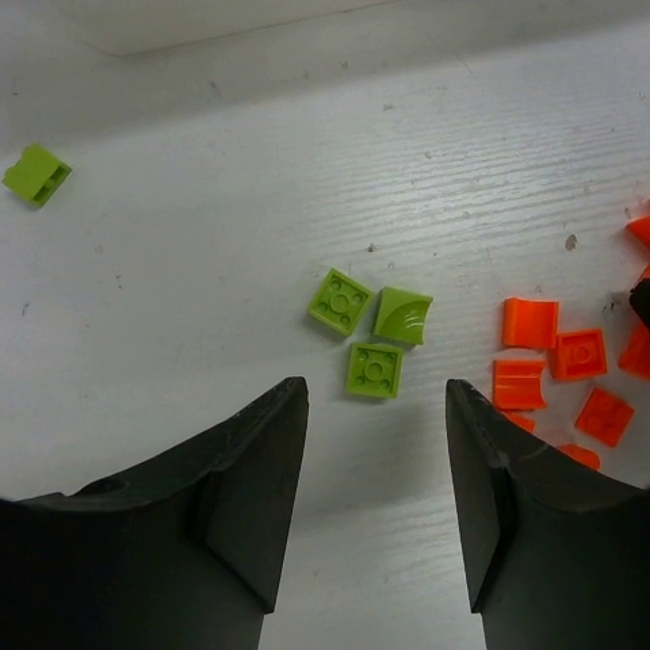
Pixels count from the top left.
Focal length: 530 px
If this photo were mirrored left-to-right, would the orange brick at (604, 419) appear on the right or left of the lime green lego at (38, 175)?
=> left
Slicing the image top to bottom at a point between the orange brick at (604, 419) and the lime green lego at (38, 175), would the lime green lego at (38, 175) be in the left or right half?
=> left
